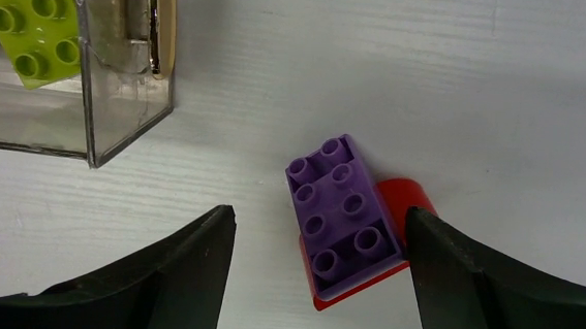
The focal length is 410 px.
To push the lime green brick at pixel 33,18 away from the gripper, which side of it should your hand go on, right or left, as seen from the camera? right
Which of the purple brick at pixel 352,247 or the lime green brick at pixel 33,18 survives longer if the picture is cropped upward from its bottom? the lime green brick
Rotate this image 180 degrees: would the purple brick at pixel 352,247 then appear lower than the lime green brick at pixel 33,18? no
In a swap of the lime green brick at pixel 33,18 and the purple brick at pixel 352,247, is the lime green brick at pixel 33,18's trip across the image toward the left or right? right
